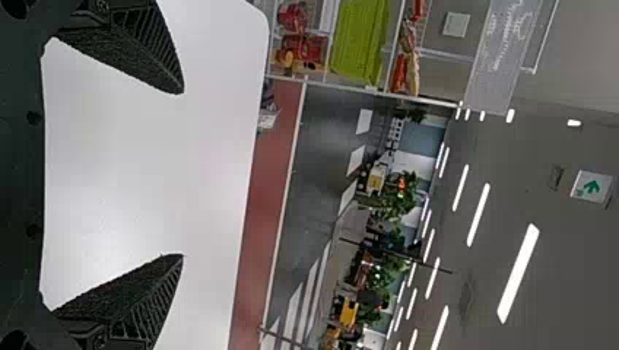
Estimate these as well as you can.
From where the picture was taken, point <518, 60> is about 137.7 centimetres away.
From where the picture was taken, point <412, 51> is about 128.1 centimetres away.
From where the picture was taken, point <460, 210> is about 766.7 centimetres away.
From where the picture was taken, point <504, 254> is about 440.1 centimetres away.
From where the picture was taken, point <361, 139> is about 747.9 centimetres away.
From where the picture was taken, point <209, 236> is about 49.5 centimetres away.
